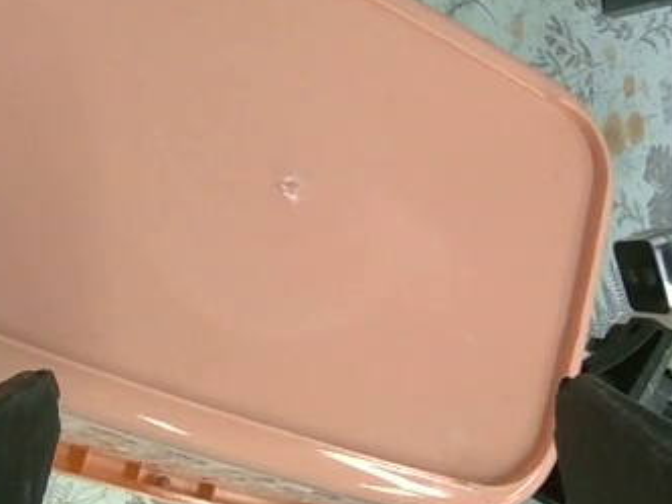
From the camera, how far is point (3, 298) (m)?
roughly 0.210 m
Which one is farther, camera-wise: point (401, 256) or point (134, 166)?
point (401, 256)
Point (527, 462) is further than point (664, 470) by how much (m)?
roughly 0.190 m
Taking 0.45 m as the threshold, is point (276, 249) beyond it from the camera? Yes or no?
no
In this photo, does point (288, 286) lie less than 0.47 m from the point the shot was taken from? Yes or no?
yes
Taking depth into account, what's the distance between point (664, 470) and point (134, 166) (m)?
roughly 0.162 m
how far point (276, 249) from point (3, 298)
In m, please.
roughly 0.073 m
